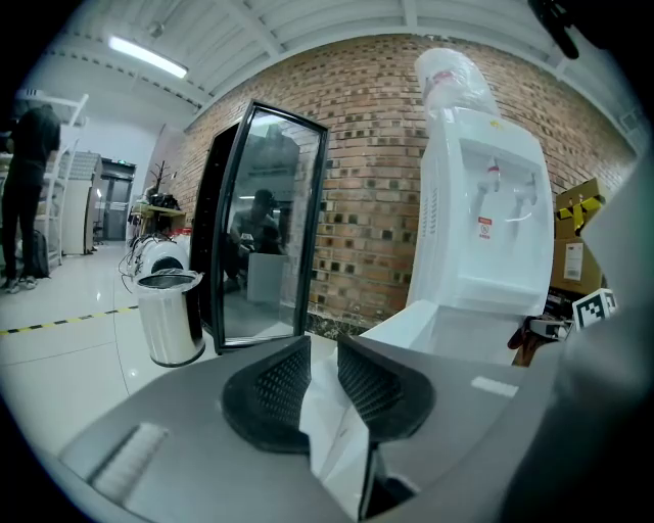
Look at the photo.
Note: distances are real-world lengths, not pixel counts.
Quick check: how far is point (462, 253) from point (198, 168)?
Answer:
228.2 centimetres
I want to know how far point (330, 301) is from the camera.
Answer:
77.7 centimetres
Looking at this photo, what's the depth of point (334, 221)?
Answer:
75.5 centimetres
